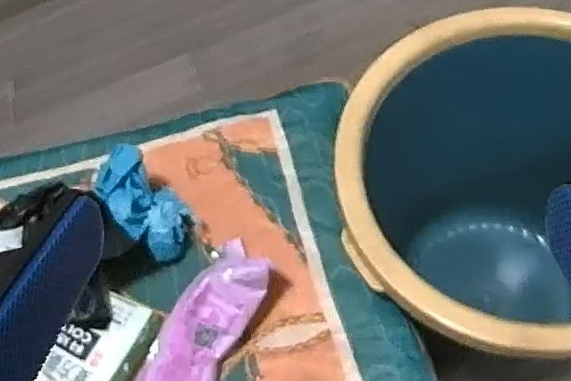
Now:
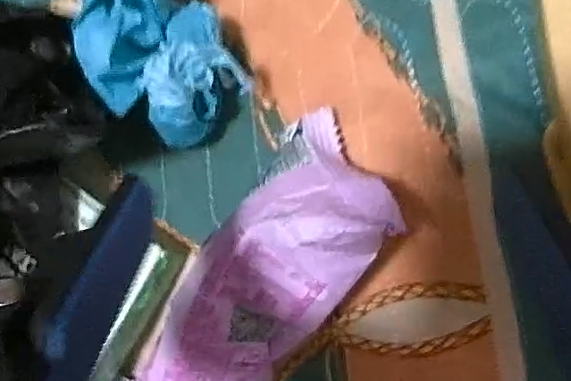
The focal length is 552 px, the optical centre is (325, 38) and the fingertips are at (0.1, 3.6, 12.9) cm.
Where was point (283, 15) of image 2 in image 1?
[212, 197]
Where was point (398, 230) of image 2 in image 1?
[275, 287]
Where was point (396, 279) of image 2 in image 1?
[278, 316]
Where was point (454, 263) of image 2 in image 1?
[308, 305]
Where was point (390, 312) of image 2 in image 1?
[278, 333]
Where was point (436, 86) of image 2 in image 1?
[291, 225]
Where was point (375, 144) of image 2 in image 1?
[263, 253]
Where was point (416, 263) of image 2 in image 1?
[288, 307]
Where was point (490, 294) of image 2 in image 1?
[327, 316]
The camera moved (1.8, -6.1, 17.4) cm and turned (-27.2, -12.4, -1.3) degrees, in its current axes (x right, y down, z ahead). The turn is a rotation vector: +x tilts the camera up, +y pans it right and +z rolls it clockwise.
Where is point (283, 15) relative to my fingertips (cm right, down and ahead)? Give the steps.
In image 1: (212, 197)
Lens distortion: too large to triangulate
Depth ≈ 19.3 cm
Right of the camera = (x - centre x) · depth / focal length = (283 - 325) · 19.3 / 552 = -1.5 cm
Down from the camera = (y - centre y) · depth / focal length = (15 - 38) · 19.3 / 552 = -0.8 cm
Offset = (right, down, depth) - fingertips = (-1.5, -0.8, 19.3) - (0.1, 3.6, 12.9) = (-1.6, -4.4, 6.4) cm
Between the fingers? no
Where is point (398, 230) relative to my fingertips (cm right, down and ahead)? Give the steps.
In image 1: (275, 287)
Lens distortion: too large to triangulate
Depth ≈ 12.9 cm
Right of the camera ≈ 1.8 cm
Down from the camera ≈ 4.7 cm
Offset = (right, down, depth) - fingertips = (1.8, 4.7, 12.9) - (0.1, 3.6, 12.9) = (1.7, 1.1, 0.0) cm
Between the fingers? maybe
